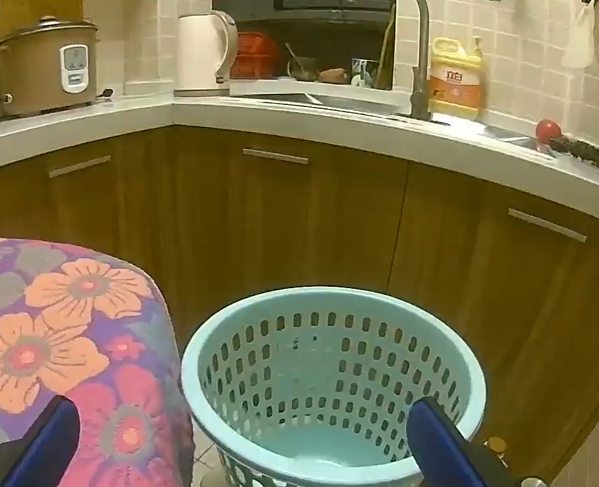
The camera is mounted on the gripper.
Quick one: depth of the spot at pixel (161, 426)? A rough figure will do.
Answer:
approximately 0.20 m
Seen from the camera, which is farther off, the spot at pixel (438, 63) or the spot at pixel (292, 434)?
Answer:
the spot at pixel (438, 63)
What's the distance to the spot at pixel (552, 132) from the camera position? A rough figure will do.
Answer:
approximately 0.88 m
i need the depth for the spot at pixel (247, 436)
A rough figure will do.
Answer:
approximately 0.44 m
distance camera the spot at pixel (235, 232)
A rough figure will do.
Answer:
approximately 0.87 m
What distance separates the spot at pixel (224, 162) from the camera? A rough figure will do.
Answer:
approximately 0.82 m
